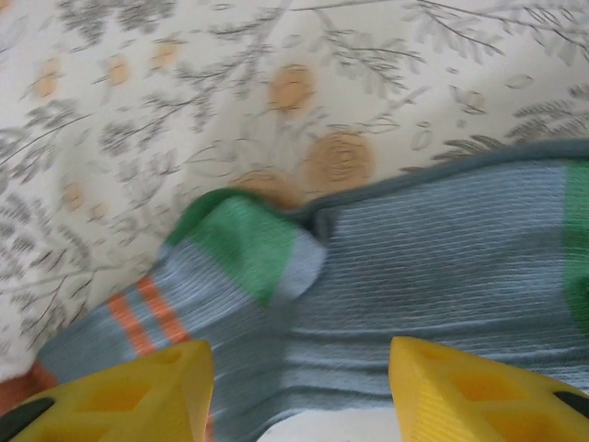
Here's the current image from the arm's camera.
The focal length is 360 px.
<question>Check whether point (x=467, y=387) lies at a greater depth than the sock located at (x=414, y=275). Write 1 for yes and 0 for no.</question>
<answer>0</answer>
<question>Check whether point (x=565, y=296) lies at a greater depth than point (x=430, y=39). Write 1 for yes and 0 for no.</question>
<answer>0</answer>
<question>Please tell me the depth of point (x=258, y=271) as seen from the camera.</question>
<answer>14.8 centimetres</answer>
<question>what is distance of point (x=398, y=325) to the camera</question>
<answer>13.6 centimetres</answer>
